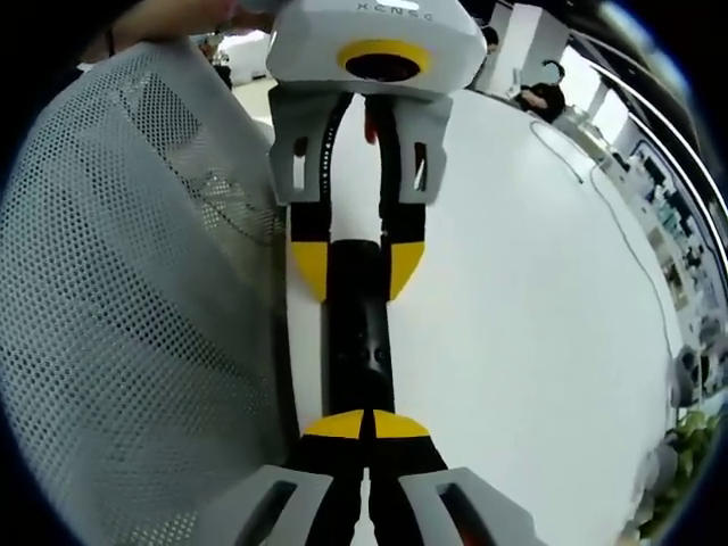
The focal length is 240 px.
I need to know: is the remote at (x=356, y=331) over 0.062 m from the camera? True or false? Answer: true
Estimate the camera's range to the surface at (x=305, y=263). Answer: approximately 13.4 cm
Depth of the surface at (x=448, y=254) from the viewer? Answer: approximately 19.6 cm
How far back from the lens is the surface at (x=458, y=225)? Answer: approximately 21.4 cm
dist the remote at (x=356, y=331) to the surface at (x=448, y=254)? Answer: approximately 10.9 cm
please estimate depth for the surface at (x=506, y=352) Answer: approximately 16.2 cm
